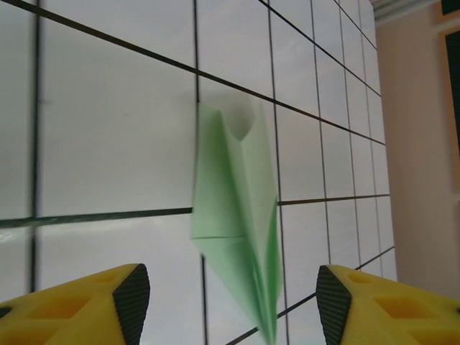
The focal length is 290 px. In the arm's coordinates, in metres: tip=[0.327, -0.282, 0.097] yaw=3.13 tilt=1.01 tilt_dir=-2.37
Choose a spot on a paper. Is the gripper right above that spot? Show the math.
Paper: pixel (237, 216)
Going straight down, the gripper lands at: (111, 257)
Error right in the picture ≈ 0.100 m
Error up in the picture ≈ 0.024 m
Picture right, in the arm's axes = (cos(yaw), sin(yaw)) = (cos(3.13), sin(3.13)) = (-1.000, 0.012)
Picture up, in the arm's axes = (-sin(yaw), cos(yaw)) = (-0.012, -1.000)
Move = error right * picture right + error up * picture up = 0.100 * (-1.000, 0.012) + 0.024 * (-0.012, -1.000) = (-0.100, -0.023) m
Goal = tip + move = (0.327, -0.282) + (-0.100, -0.023) = (0.227, -0.305) m
Length of the move = sqrt((-0.100)^2 + (-0.023)^2) = 0.103 m
Lined up (within 0.02 m)? 0.103 >= 0.02, so no
